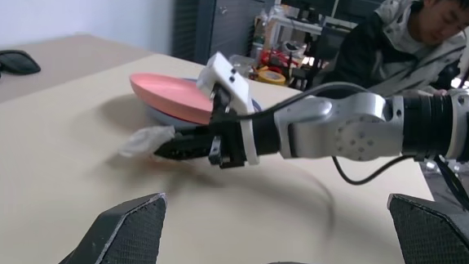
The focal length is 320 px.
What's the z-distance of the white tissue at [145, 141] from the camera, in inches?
13.2 in.
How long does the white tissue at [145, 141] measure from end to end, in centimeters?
5.5 cm.
